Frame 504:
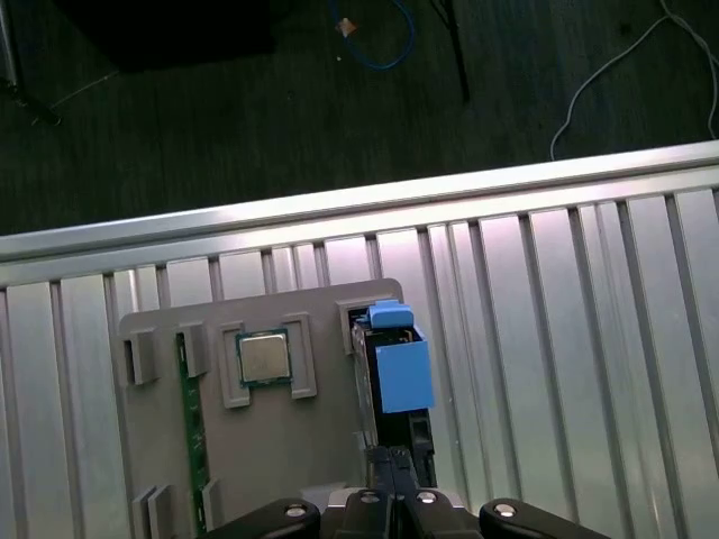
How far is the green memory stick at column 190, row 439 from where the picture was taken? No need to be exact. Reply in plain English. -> From where the picture was taken, the green memory stick at column 190, row 439 is about 29 cm away.
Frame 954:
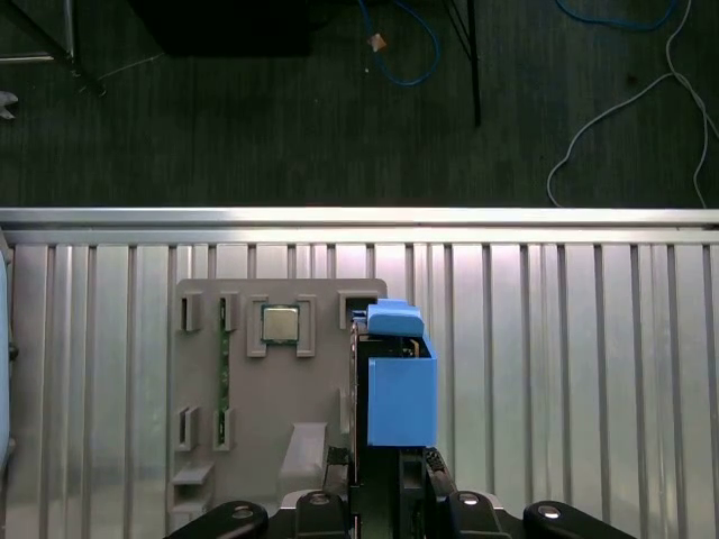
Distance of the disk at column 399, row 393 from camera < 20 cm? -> yes
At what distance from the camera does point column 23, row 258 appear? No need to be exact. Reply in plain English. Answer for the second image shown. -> Seen from the camera, point column 23, row 258 lies at a depth of 43 cm.
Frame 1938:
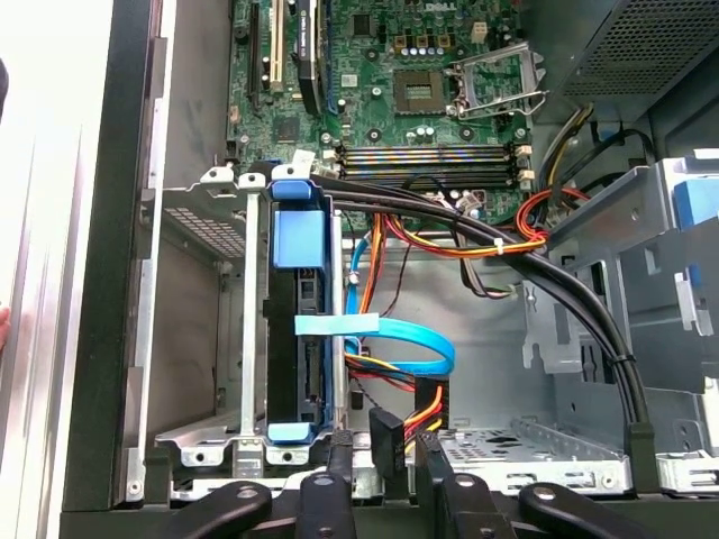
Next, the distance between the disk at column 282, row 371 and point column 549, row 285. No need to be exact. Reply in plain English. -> Between the disk at column 282, row 371 and point column 549, row 285, the distance is 15 cm.
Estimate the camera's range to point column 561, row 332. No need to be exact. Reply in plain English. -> Point column 561, row 332 is at a depth of 29 cm.
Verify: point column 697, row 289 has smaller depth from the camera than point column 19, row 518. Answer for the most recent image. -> yes
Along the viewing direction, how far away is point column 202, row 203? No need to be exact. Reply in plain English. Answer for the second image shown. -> Point column 202, row 203 has a depth from the camera of 125 cm.
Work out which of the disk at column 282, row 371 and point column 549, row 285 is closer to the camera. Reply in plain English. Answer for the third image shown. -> Depth-wise, of the disk at column 282, row 371 and point column 549, row 285, the nearer is the disk at column 282, row 371.
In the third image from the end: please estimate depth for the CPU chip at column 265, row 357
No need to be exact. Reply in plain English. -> Measured from the camera, the CPU chip at column 265, row 357 is 31 cm away.
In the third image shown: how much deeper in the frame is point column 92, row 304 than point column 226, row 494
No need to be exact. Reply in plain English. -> The depth of point column 92, row 304 minus the depth of point column 226, row 494 comes out to 7 cm.
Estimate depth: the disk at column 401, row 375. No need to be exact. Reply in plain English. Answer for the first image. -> The disk at column 401, row 375 sits 17 cm from the camera.
